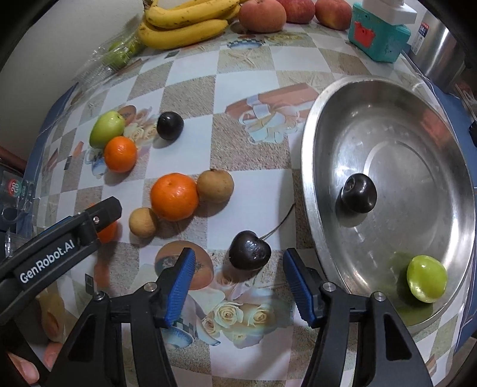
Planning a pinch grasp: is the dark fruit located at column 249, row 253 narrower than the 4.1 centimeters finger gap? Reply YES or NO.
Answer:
YES.
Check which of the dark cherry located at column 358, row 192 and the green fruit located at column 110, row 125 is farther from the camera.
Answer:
It's the green fruit.
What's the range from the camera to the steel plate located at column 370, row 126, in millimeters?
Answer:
Close to 132 millimeters.
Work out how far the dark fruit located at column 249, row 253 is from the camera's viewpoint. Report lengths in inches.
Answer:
That's 4.5 inches.
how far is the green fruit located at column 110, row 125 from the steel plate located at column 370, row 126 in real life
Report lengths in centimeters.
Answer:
I get 27.3 centimeters.
